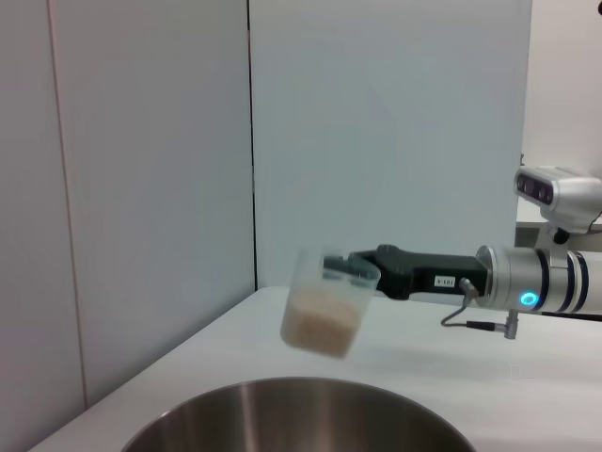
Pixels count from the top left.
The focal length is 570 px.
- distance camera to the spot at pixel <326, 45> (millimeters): 833
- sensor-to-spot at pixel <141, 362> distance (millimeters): 675
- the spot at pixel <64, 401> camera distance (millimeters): 563
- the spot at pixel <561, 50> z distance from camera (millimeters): 2312
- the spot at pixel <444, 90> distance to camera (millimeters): 796
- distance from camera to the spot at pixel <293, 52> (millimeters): 851
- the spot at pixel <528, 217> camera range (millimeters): 1730
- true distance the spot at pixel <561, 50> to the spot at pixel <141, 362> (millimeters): 2231
